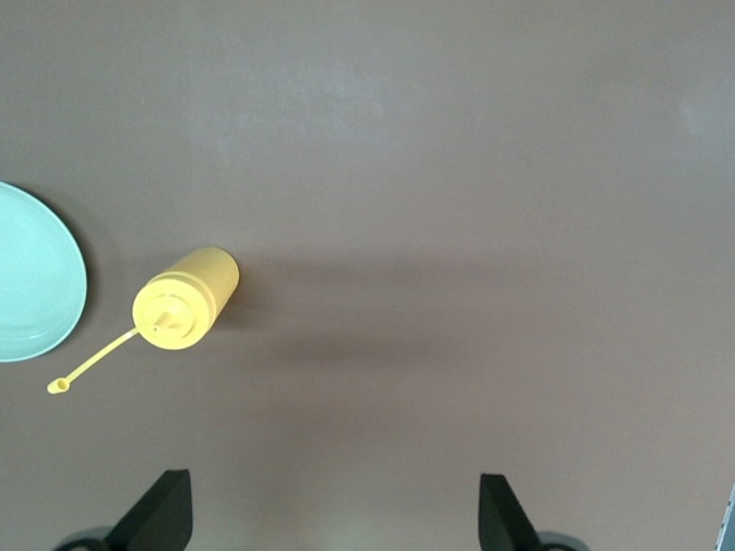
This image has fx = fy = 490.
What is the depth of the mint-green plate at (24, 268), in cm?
54.0
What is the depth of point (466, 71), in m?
0.521
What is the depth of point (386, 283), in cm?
57.7
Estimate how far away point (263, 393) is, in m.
0.602
